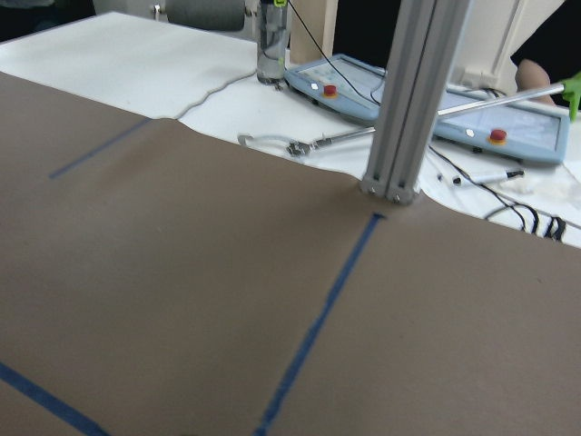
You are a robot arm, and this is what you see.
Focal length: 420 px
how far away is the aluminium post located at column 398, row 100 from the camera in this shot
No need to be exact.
444mm

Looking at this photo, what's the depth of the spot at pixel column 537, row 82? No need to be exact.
1318mm

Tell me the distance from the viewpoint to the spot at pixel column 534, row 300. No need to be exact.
421mm

